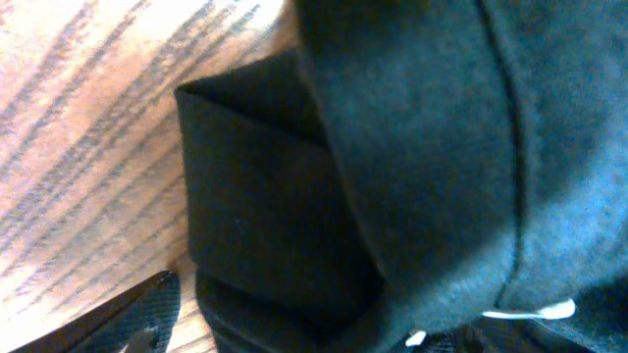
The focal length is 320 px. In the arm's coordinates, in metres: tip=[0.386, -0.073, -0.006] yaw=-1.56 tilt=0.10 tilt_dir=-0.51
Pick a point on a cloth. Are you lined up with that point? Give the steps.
Cloth: pixel (406, 152)
Spot straight below the gripper: (311, 289)
Error right in the image ~ 0.020 m
Error up in the image ~ 0.046 m
Image right, in the arm's axes = (cos(yaw), sin(yaw)) = (cos(-1.56), sin(-1.56)) = (0.011, -1.000)
Image up, in the arm's axes = (-sin(yaw), cos(yaw)) = (1.000, 0.011)
Move = error right * image right + error up * image up = 0.020 * (0.011, -1.000) + 0.046 * (1.000, 0.011) = (0.046, -0.019) m
New position = tip + move = (0.386, -0.073) + (0.046, -0.019) = (0.432, -0.092) m
Length of the move = sqrt(0.046**2 + (-0.019)**2) = 0.050 m
Lined up (within 0.02 m)? 0.050 >= 0.02, so no
